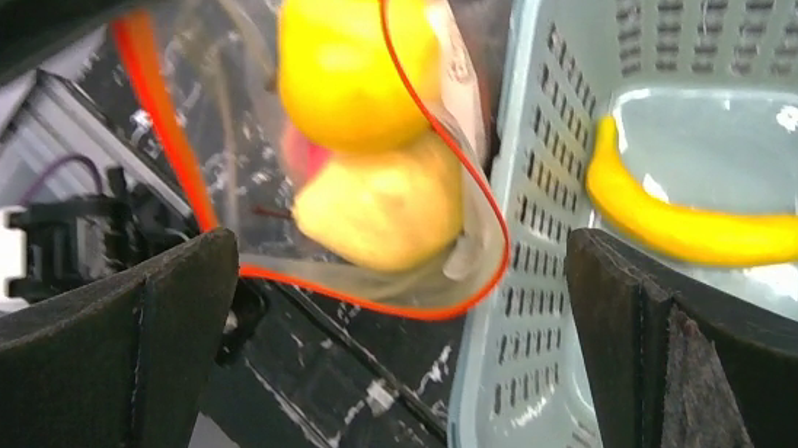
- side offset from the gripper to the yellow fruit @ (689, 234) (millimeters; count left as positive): -162
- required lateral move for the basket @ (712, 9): right
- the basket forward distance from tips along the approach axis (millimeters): 179
